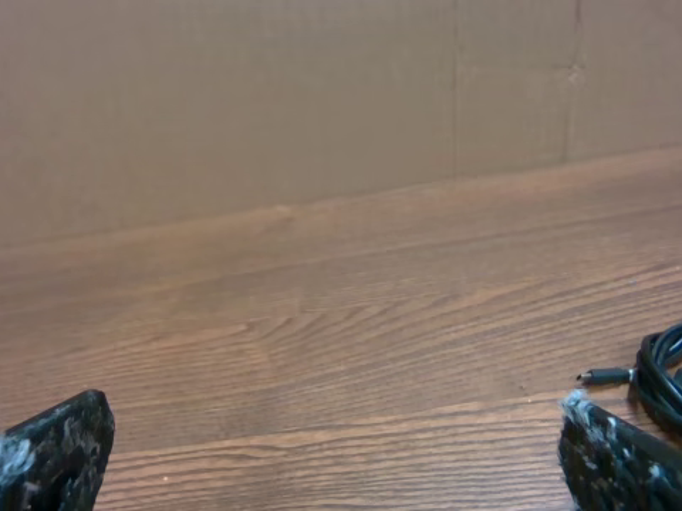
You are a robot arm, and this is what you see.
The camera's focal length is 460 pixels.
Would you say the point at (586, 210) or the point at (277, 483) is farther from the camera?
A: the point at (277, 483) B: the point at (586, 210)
B
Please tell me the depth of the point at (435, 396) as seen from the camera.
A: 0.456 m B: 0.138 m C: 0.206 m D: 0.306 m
D
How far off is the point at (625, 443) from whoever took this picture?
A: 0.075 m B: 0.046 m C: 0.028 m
A
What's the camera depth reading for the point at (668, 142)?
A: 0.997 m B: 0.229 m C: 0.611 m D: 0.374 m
C
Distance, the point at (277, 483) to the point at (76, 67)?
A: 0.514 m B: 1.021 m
A
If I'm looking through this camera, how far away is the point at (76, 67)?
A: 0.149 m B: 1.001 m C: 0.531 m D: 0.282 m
C
